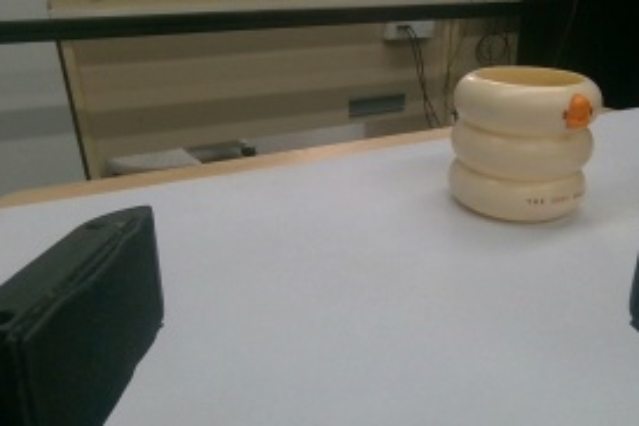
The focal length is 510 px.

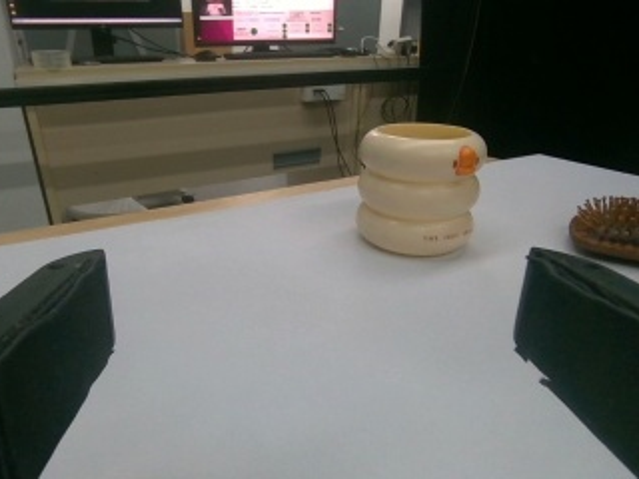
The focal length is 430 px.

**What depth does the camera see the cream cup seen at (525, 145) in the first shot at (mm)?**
Approximately 347 millimeters.

